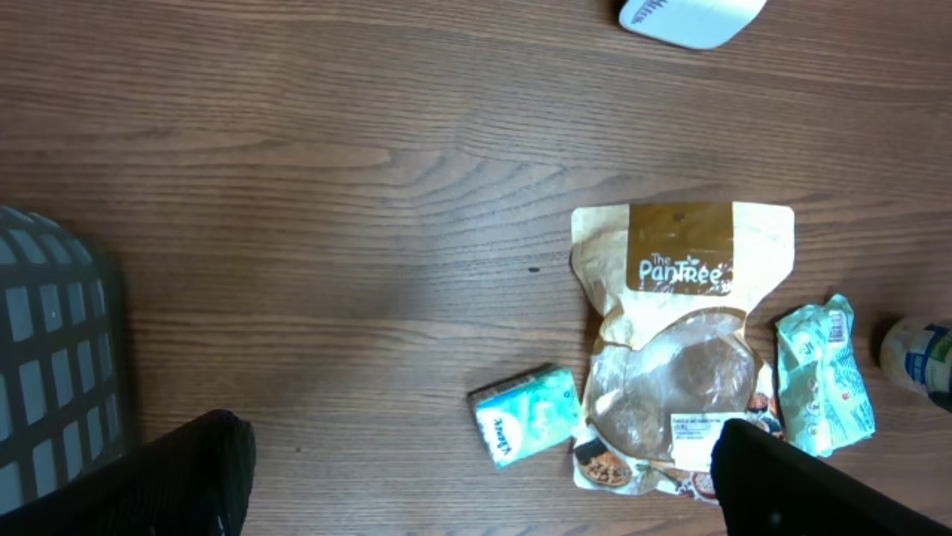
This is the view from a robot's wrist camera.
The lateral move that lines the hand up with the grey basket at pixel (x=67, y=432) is 7.9 inches to the left.
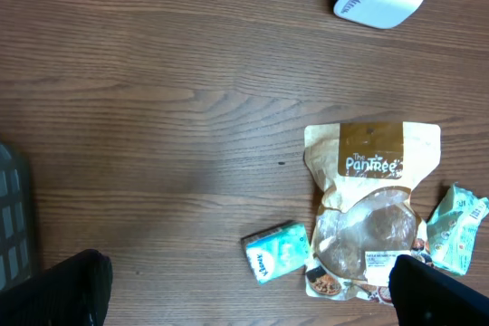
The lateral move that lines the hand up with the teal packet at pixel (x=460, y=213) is 11.3 inches to the right.
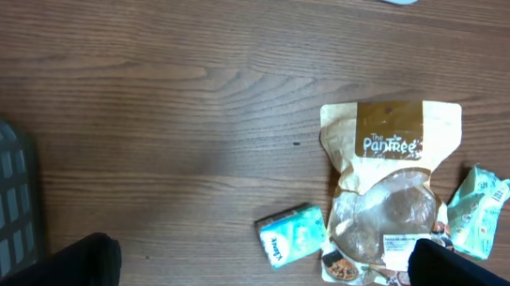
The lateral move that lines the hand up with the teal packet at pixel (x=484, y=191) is 11.4 inches to the right.
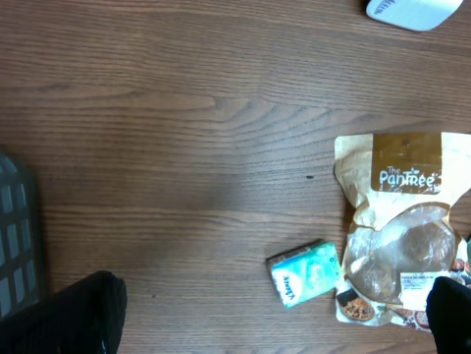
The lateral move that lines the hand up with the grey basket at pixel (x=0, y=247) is 8.0 inches to the left.
